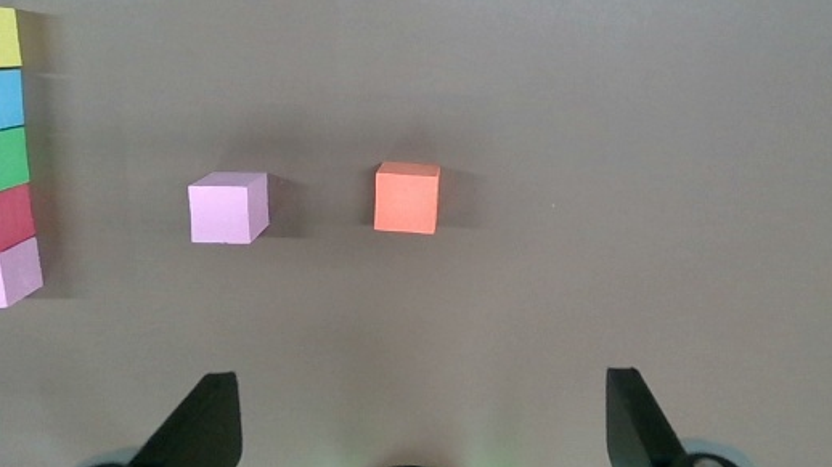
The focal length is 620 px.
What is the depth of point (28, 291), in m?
0.678
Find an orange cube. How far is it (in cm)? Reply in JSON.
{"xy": [405, 196], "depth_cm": 62.2}
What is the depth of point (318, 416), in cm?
73.7
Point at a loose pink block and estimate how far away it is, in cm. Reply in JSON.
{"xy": [227, 206], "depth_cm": 61.9}
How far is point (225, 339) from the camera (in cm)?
71.8
